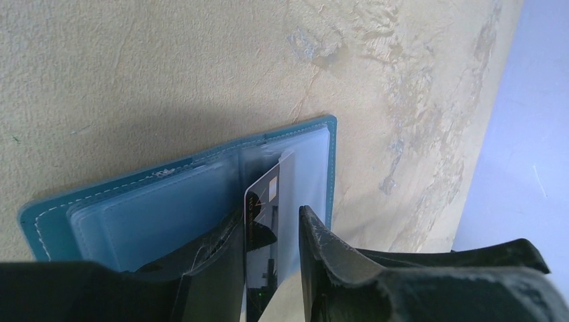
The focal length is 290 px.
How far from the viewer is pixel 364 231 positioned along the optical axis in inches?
10.83

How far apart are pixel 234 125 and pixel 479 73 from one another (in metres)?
0.400

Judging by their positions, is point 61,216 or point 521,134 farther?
point 521,134

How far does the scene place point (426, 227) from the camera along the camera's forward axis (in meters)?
0.419

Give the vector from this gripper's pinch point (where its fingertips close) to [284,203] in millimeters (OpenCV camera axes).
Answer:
(5, -2, 17)

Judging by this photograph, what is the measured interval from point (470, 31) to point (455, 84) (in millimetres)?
61

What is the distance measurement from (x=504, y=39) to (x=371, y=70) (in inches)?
14.53

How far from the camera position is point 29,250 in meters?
0.097

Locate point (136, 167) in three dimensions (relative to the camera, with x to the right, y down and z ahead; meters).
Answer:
(-0.060, 0.001, 0.114)

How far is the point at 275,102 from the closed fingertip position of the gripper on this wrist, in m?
0.058

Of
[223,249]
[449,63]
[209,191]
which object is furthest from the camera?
[449,63]

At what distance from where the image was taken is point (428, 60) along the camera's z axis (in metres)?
0.271

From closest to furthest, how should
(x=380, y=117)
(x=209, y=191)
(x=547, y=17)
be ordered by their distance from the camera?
1. (x=209, y=191)
2. (x=380, y=117)
3. (x=547, y=17)

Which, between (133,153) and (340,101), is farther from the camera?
(340,101)

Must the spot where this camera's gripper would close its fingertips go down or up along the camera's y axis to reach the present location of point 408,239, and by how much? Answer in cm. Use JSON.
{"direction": "down", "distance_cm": 7.3}

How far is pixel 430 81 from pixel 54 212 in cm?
30.9

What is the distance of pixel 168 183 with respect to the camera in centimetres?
12.3

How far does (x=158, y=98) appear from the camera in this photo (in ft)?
0.369

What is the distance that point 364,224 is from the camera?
272 mm

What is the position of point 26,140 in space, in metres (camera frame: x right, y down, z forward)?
(-0.082, -0.007, 0.089)

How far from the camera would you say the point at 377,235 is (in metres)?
0.300

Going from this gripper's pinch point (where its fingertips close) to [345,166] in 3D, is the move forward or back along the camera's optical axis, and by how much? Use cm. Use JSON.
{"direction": "forward", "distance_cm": 7.2}

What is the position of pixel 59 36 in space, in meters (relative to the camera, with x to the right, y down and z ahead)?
(-0.070, -0.039, 0.088)

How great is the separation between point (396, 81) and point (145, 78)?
19.7 centimetres

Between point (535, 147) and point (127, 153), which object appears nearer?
point (127, 153)

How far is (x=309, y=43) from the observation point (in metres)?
0.160

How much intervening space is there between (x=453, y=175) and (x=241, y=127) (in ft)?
1.343
